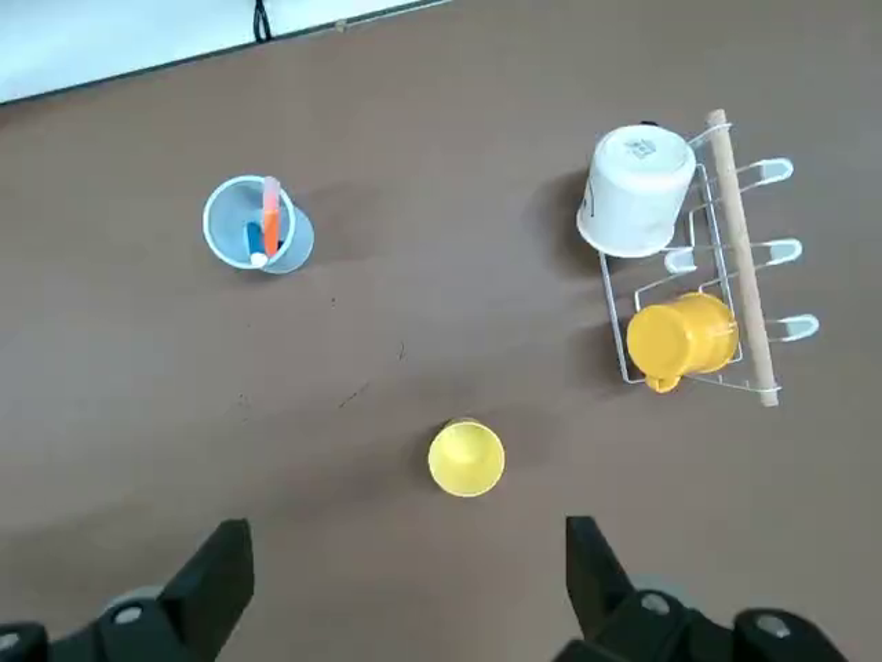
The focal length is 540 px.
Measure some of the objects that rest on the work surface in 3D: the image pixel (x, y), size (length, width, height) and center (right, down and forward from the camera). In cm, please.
1. light blue cup: [234, 203], [9.2, 8.9, 9.5], [-18.5, -10.7, 56.4] cm
2. yellow cup: [466, 458], [7.5, 7.0, 7.2], [2.5, 13.1, 58.0] cm

